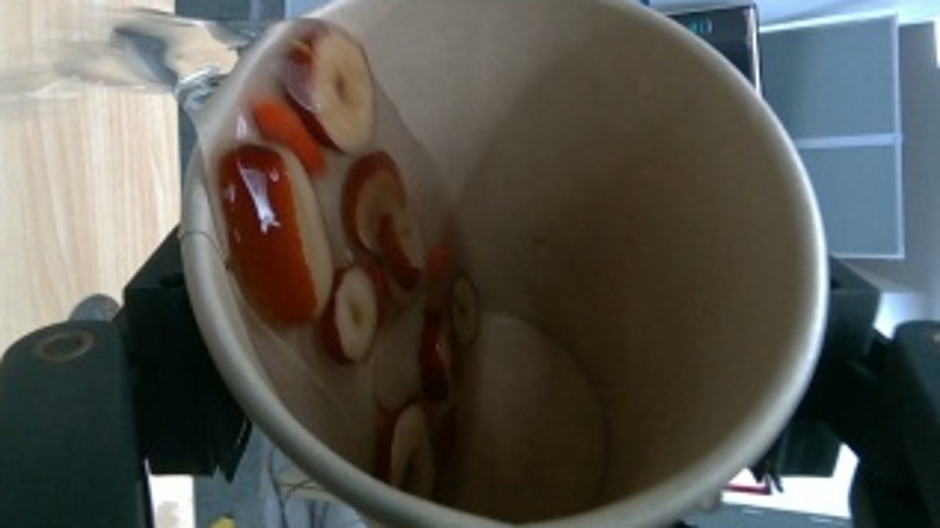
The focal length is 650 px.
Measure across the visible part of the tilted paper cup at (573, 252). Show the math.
Real size ≈ 7.0 cm
Edges: (182, 252), (825, 252)
Apparent size = 825 - 182 = 643 px
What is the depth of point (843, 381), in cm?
7.2
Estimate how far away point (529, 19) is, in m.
0.100
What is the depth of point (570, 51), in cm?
10.1
